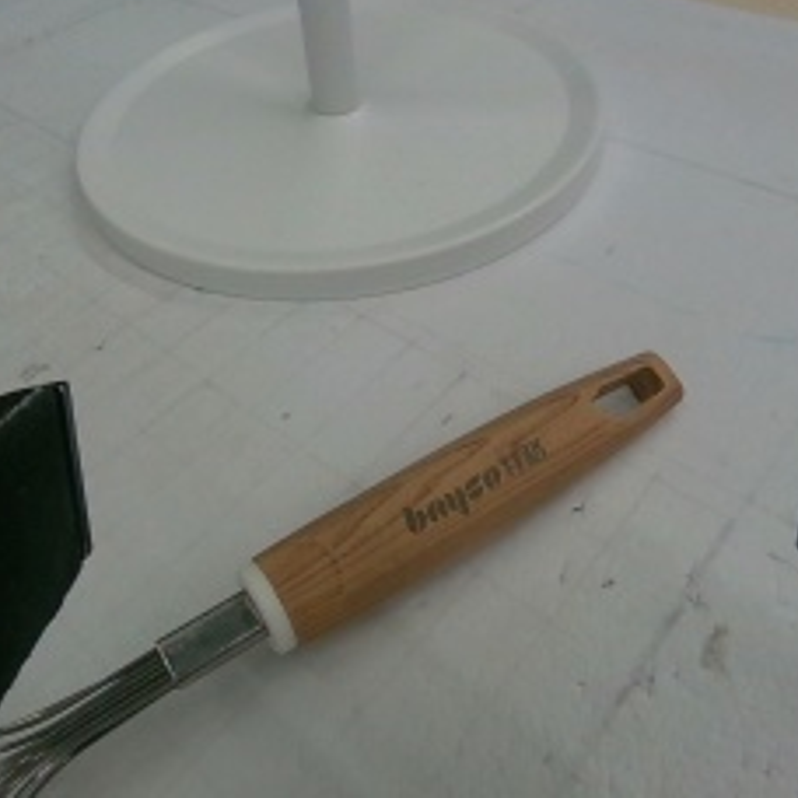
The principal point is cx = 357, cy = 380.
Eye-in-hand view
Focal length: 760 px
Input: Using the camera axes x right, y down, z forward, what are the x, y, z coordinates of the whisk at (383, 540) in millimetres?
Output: (5, 34, 160)
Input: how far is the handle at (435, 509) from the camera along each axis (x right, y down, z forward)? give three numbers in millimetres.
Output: (17, 28, 165)
